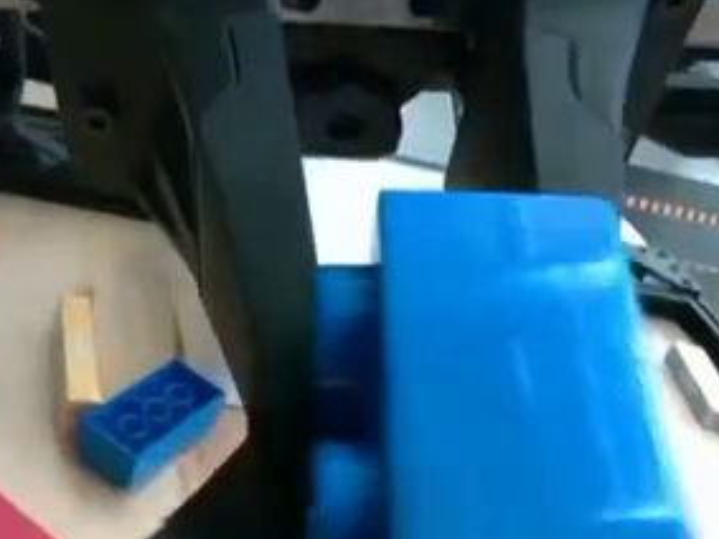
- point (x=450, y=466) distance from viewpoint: 6.6 centimetres
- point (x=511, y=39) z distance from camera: 11.2 centimetres
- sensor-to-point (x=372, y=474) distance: 7.0 centimetres
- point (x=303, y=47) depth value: 13.9 centimetres
